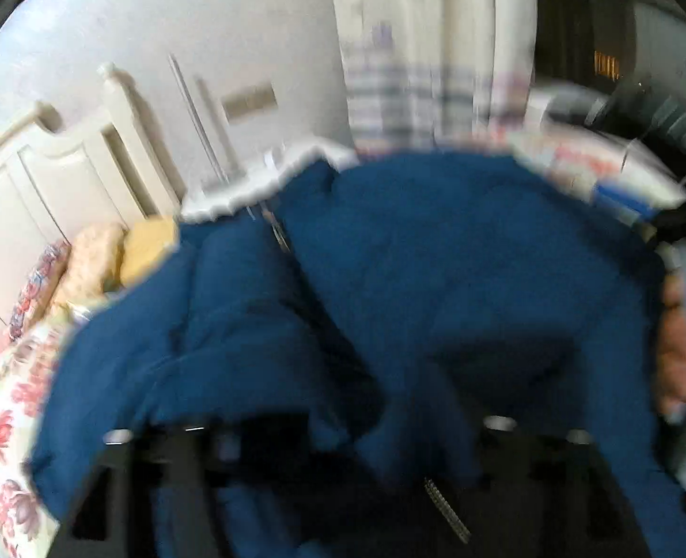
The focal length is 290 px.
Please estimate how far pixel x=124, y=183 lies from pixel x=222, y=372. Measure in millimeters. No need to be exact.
A string stretched from pixel x=124, y=183 to pixel x=222, y=372 would measure 941 mm.
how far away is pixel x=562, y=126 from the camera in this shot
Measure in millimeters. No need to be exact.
The z-distance from the camera to pixel x=562, y=126 is 360 mm.
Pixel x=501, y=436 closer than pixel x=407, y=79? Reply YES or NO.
YES
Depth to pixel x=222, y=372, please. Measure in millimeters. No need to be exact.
The depth of pixel x=222, y=372 is 120 mm.
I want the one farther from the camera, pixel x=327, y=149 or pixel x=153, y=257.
Measured from the camera, the farther of pixel x=327, y=149 and pixel x=153, y=257 is pixel x=327, y=149.
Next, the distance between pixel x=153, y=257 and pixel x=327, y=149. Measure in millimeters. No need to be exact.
In the real scene, pixel x=153, y=257 and pixel x=327, y=149 are separated by 583 mm, point to point.
